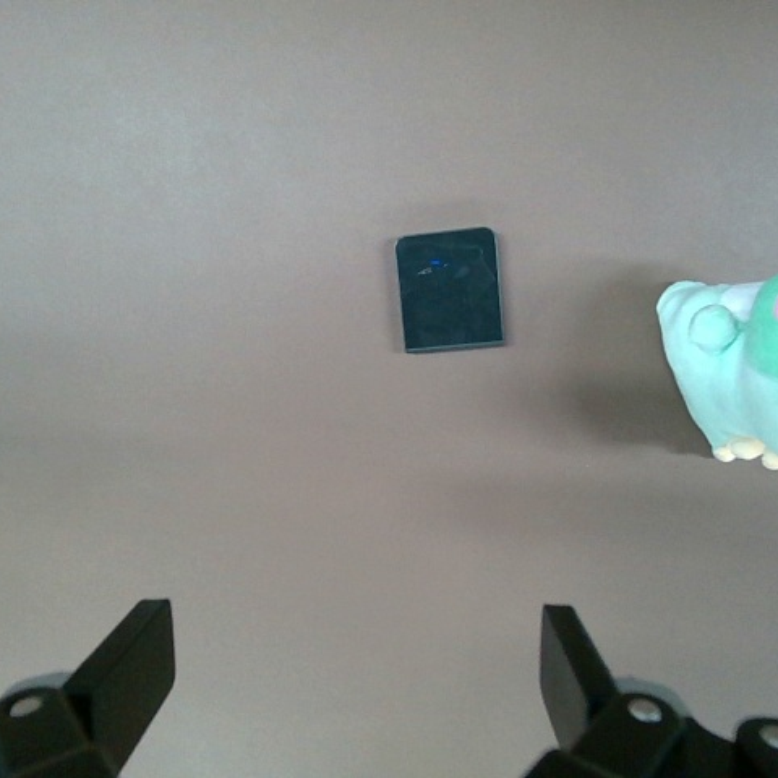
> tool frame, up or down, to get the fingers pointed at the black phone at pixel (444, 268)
up
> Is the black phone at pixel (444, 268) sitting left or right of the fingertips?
right
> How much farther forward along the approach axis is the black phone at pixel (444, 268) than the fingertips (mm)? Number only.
304
